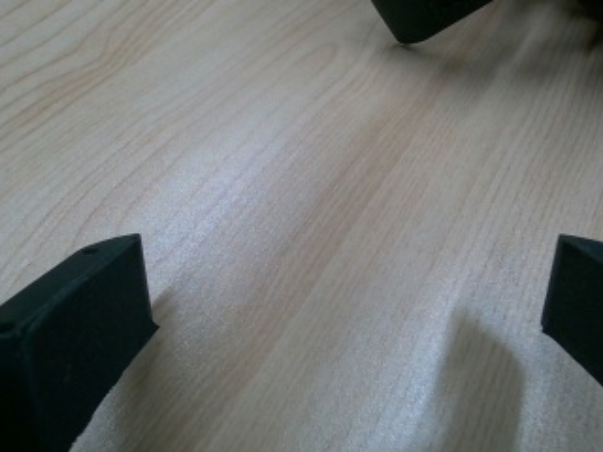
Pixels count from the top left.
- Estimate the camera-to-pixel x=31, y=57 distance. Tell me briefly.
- Pixel x=31, y=57 sits about 0.132 m away.
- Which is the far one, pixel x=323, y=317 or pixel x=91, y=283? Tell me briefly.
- I'd go with pixel x=323, y=317.
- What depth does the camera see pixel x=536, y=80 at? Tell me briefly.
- Roughly 0.153 m from the viewpoint.
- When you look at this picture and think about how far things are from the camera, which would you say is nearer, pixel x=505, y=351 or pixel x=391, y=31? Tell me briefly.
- Looks like pixel x=505, y=351.
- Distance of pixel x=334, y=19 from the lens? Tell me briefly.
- Maybe 0.158 m.
